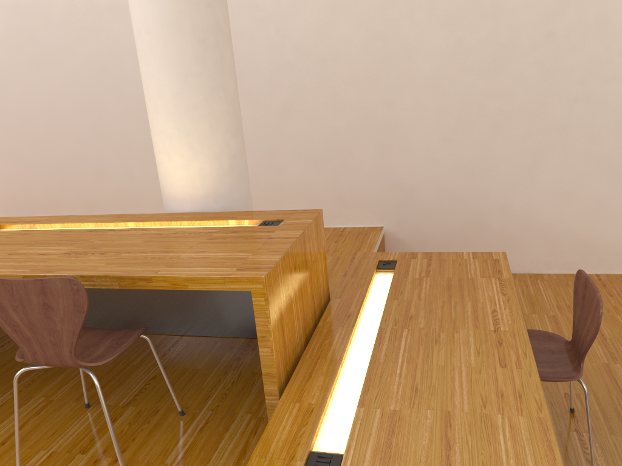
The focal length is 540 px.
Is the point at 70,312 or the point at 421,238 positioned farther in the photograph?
the point at 421,238

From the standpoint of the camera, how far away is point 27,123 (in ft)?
15.0

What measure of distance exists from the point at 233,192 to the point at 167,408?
0.99 meters

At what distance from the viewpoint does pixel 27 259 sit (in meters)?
1.96

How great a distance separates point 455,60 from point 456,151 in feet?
2.00

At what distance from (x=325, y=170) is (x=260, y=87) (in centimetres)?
79

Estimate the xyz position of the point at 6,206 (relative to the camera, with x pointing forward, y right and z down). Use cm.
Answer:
(490, -277, -24)

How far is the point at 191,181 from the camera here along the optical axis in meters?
2.42

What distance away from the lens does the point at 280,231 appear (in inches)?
79.1

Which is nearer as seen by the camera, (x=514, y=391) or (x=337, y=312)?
(x=514, y=391)

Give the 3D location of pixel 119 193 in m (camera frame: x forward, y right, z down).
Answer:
(4.56, -1.62, -0.34)

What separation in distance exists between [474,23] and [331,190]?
1.50m

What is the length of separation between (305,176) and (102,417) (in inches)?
98.0

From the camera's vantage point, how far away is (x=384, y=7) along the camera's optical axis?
11.9ft

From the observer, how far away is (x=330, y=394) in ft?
5.37

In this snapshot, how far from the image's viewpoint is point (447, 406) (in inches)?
59.9

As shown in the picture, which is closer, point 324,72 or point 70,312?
point 70,312

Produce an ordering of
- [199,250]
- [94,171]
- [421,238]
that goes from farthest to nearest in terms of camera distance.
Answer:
[94,171], [421,238], [199,250]

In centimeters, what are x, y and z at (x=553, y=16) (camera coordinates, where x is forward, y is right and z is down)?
(340, 153, -137)

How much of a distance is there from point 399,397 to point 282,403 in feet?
1.14

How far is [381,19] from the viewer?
365cm

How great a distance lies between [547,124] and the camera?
3590 millimetres

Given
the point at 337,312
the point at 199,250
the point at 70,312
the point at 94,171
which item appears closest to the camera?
the point at 70,312
